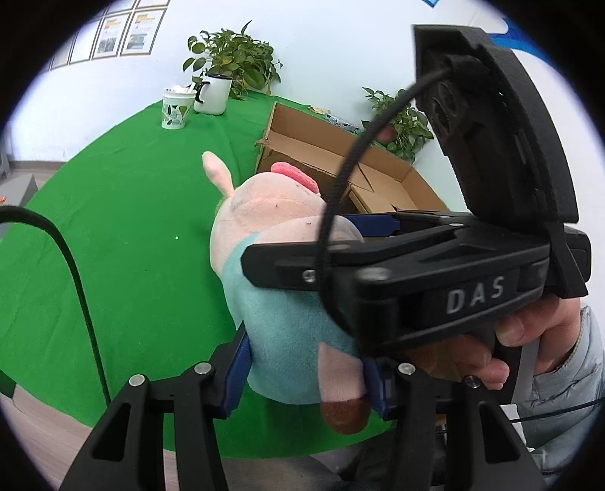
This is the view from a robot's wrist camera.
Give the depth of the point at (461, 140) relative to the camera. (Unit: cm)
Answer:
Approximately 7.4 cm.
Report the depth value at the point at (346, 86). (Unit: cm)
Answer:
Approximately 102.2 cm.
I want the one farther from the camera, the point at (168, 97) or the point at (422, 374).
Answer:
The point at (168, 97).
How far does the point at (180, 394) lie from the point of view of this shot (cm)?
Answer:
Approximately 5.9 cm.
